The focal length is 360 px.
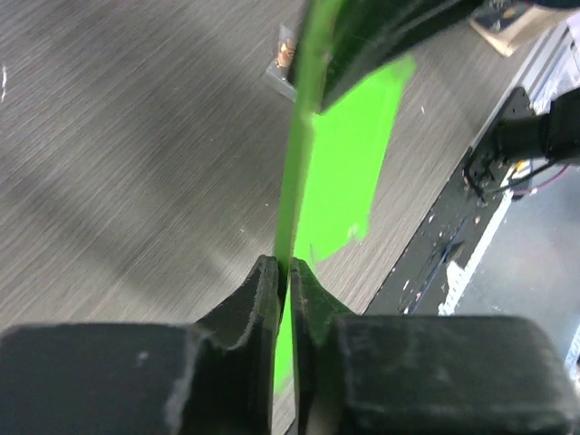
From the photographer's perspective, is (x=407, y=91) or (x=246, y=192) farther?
(x=407, y=91)

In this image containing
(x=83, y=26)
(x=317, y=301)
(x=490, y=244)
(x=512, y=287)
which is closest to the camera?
(x=317, y=301)

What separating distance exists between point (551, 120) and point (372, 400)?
0.55 meters

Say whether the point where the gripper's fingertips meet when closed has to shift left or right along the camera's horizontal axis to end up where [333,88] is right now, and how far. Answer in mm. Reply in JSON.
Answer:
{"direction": "right", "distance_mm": 20}

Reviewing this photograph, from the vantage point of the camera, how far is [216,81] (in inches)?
12.30

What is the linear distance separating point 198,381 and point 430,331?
0.02 meters

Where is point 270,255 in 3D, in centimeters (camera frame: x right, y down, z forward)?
(-1.9, 3.4, 34.1)

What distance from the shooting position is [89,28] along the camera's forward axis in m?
0.26

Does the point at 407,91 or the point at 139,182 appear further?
the point at 407,91

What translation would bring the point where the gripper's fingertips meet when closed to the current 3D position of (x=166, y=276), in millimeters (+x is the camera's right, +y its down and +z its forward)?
(-100, 29, 145)

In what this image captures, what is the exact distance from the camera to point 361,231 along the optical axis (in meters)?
0.40

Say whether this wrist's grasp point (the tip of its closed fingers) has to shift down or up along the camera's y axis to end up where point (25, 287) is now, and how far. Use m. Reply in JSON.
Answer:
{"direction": "down", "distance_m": 0.030}

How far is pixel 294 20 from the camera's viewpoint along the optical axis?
35.1 cm

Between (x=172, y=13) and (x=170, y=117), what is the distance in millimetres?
87

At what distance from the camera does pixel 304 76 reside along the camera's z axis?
0.14 metres

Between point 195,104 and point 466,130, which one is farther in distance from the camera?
point 466,130

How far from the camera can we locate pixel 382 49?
142mm

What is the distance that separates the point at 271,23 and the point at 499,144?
37.1cm

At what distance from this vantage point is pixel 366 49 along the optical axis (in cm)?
13.1

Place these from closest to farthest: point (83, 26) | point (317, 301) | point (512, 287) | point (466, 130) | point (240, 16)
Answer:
point (317, 301), point (83, 26), point (240, 16), point (466, 130), point (512, 287)

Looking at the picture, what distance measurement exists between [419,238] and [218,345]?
44.8cm

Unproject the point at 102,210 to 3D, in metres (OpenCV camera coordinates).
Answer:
(-0.143, -0.007, 0.270)

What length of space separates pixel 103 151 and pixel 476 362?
29.3 cm

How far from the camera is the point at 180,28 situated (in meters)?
0.30

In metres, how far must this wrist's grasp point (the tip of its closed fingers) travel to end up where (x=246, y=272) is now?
0.19

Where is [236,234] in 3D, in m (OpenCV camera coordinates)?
(-0.050, 0.013, 0.325)

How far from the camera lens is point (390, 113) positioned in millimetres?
415
